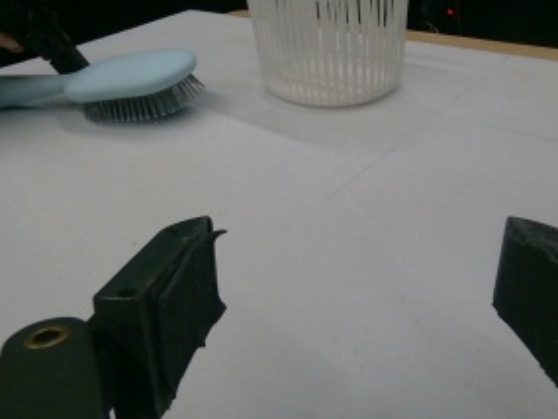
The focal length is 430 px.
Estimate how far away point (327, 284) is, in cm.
19.6
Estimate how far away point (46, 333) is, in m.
0.067
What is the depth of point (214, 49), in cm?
49.3
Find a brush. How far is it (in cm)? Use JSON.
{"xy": [128, 75], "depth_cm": 33.7}
